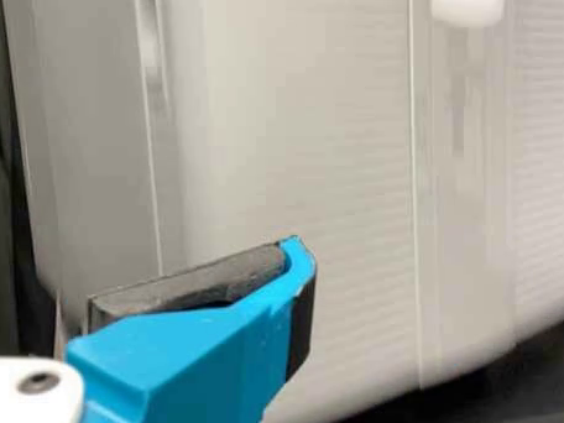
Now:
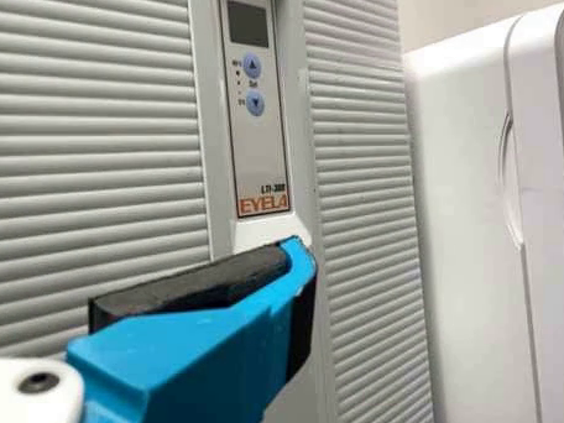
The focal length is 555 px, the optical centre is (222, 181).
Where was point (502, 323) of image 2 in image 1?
out of view
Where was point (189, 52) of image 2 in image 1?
out of view
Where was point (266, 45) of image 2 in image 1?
out of view
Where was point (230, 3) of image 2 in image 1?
out of view
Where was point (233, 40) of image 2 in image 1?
out of view
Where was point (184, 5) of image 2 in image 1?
out of view
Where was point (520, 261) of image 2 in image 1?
out of view
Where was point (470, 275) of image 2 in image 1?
out of view
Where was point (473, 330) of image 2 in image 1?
out of view
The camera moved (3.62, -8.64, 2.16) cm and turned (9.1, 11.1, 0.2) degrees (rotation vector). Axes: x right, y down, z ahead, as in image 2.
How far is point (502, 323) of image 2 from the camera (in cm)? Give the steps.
In image 1: out of view, so can't triangulate
Depth ≈ 33.6 cm
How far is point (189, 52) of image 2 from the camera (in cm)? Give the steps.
In image 1: out of view, so can't triangulate
Depth ≈ 24.3 cm
